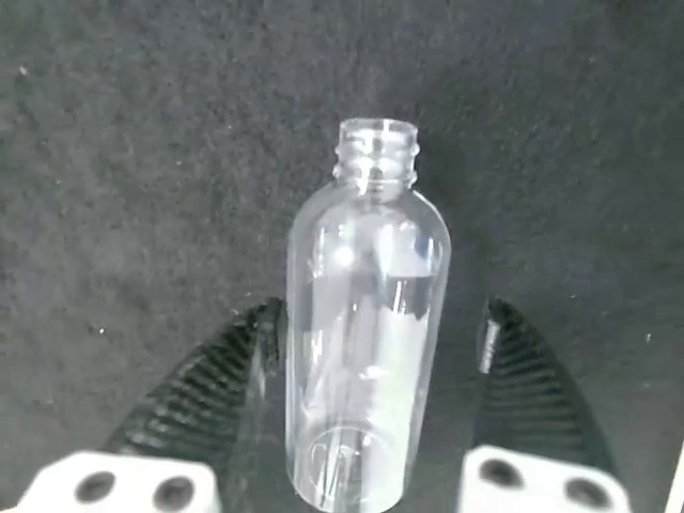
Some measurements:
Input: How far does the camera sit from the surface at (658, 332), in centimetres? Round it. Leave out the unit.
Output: 16
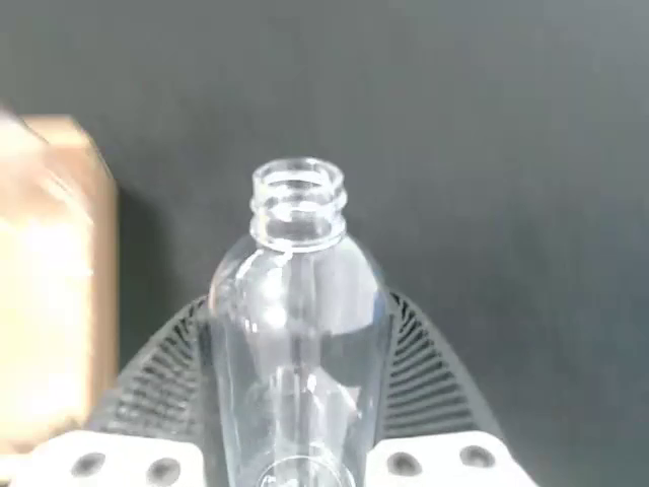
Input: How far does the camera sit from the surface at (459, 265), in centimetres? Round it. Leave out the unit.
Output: 29
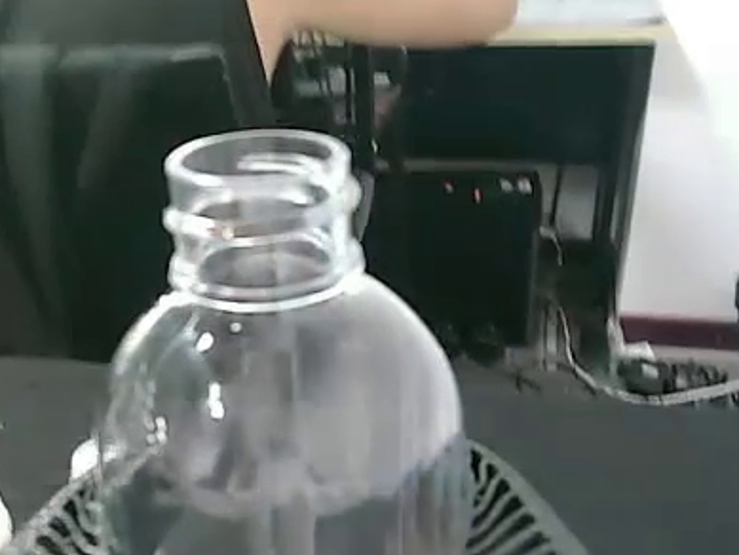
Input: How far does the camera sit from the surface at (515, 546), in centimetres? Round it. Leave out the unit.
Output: 10
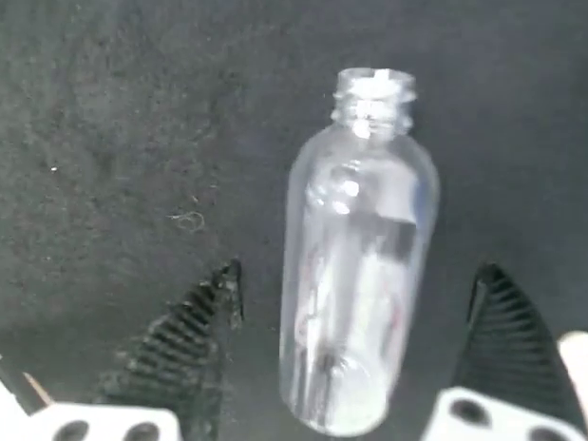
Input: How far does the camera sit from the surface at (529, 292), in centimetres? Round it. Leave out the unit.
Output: 16
